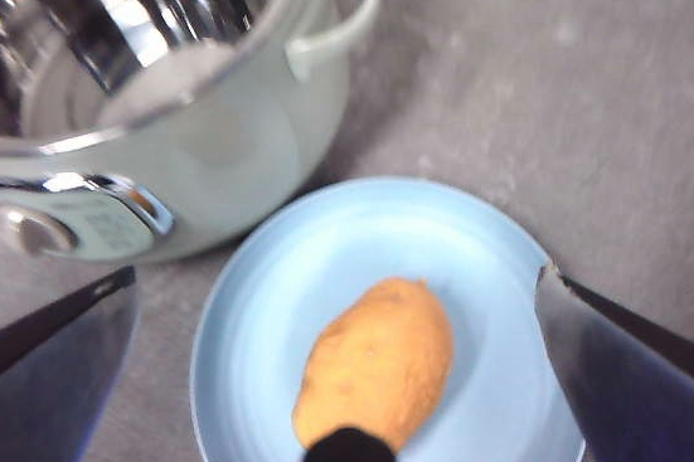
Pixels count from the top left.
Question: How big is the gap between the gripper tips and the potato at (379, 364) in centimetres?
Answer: 13.4 centimeters.

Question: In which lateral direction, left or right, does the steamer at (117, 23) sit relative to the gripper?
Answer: Left.

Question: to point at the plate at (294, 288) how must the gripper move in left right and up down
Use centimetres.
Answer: Left 2.7 centimeters and down 11.3 centimeters.

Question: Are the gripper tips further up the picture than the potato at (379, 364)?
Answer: Yes.

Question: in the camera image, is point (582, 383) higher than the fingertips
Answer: No.

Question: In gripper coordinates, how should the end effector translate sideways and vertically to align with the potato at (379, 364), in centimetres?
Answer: Right 1.8 centimeters and down 9.8 centimeters.

